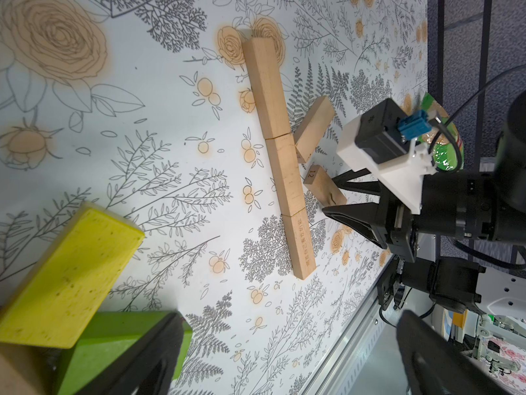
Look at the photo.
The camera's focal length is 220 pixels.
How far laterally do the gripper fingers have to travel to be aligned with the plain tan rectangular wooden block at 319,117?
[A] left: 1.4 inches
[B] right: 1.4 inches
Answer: B
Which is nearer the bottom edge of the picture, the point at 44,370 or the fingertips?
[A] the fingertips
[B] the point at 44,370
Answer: B
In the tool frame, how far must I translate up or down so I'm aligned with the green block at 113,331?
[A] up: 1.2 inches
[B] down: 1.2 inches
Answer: B
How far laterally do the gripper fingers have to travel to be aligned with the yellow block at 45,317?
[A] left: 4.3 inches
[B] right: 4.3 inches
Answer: A
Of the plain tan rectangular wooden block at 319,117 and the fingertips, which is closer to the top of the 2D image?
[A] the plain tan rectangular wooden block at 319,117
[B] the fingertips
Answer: A
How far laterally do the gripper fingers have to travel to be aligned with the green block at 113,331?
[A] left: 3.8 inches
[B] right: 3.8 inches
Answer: A
